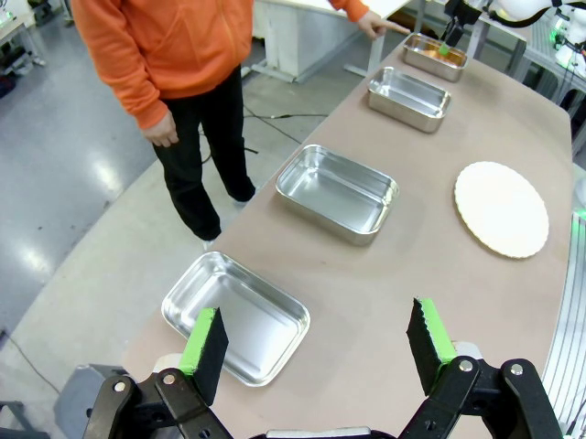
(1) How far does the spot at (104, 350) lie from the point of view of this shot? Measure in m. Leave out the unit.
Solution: 1.293
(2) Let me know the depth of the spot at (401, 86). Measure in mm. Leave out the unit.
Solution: 735
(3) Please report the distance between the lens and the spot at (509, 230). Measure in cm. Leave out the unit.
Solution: 53.2
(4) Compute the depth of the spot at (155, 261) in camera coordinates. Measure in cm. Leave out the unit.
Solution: 153.1
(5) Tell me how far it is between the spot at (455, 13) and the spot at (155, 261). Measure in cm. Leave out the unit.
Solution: 157.0
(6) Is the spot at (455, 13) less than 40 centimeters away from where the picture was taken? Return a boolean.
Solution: False
